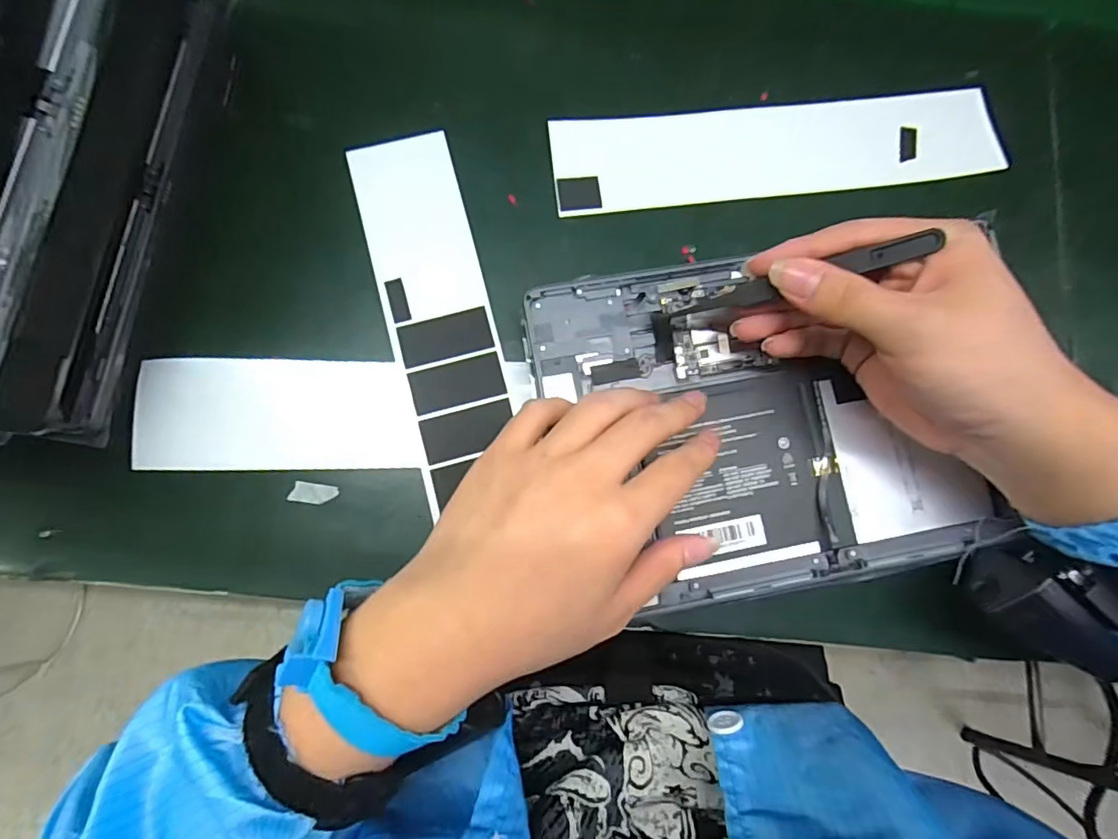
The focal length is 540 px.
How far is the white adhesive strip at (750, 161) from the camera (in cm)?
32.0
